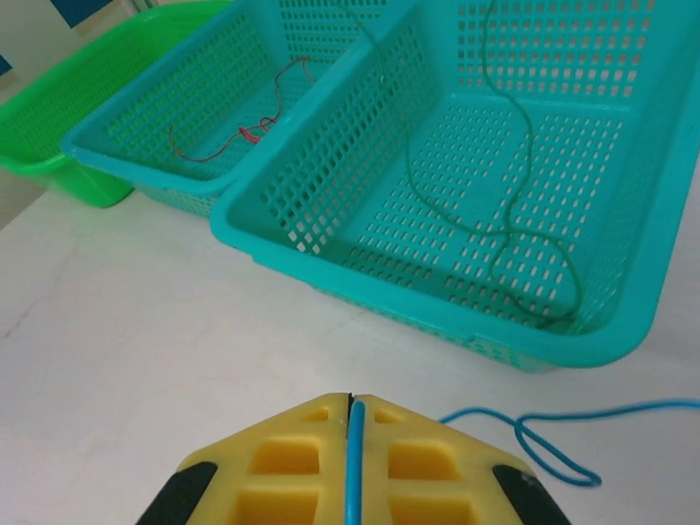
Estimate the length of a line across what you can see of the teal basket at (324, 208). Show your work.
Actual size ≈ 26.8 cm
Edge pixels: (234, 184), (688, 184)
Apparent size = 688 − 234 = 454 px
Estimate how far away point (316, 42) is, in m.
0.572
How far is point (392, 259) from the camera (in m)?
0.359
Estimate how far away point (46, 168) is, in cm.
44.5
